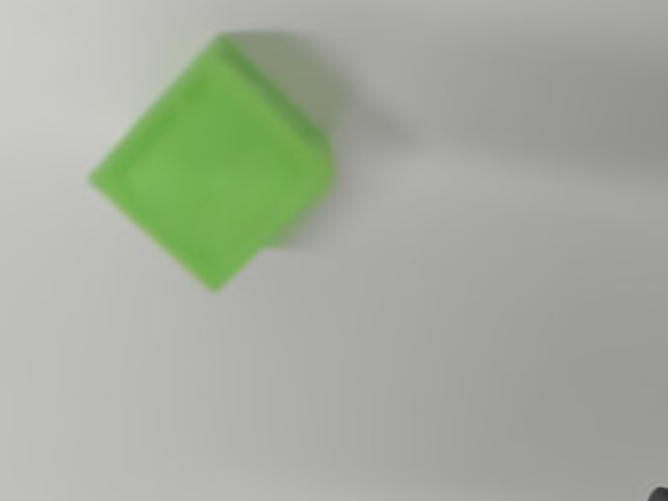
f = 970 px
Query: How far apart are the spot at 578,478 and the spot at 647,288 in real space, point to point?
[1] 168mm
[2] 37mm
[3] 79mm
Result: [3] 79mm
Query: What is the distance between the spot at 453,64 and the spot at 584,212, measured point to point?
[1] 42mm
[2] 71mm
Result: [2] 71mm
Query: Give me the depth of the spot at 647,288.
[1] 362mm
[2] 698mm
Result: [1] 362mm
